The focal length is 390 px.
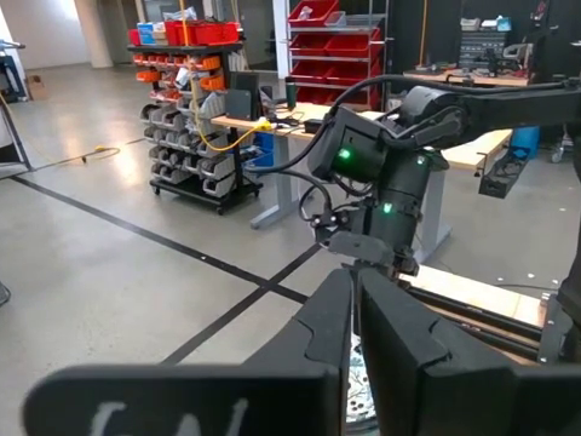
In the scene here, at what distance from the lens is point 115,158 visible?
4661 mm

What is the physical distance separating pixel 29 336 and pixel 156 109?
1.896 m

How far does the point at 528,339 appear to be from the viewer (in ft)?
2.247

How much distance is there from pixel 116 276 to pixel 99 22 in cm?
596.0

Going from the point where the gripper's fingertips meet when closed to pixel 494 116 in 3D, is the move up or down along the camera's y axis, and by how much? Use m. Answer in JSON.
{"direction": "up", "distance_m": 0.131}

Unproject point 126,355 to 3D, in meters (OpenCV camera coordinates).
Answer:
(-0.766, 0.646, 1.886)

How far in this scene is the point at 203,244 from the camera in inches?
110.10

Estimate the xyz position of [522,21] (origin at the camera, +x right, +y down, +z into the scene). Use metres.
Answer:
(2.567, -2.182, 4.135)

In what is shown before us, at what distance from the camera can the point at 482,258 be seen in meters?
2.400

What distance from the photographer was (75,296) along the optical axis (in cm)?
233.5

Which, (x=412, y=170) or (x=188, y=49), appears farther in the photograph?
(x=188, y=49)

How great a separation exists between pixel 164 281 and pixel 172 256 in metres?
0.289

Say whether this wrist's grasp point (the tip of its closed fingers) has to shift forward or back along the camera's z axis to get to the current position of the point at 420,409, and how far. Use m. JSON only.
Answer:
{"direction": "back", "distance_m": 0.048}

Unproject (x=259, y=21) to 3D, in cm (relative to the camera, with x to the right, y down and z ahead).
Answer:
(-47.8, -311.7, 626.1)

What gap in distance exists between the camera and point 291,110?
9.626 ft

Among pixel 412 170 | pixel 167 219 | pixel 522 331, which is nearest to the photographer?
pixel 412 170

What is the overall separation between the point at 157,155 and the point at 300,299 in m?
1.960

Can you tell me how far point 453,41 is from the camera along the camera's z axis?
469.3 centimetres

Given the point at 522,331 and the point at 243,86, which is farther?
the point at 243,86

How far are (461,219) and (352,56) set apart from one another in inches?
135.07

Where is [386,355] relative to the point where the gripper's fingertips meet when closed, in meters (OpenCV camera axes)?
(0.001, 0.008, -0.031)

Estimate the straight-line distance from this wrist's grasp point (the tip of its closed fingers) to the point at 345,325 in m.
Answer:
0.036

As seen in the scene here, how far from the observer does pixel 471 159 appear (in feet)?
6.188

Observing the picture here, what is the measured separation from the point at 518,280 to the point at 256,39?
220.99 inches

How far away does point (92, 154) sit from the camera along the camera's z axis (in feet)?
15.608

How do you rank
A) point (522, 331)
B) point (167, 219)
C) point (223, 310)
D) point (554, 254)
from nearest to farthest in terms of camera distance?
1. point (522, 331)
2. point (223, 310)
3. point (554, 254)
4. point (167, 219)
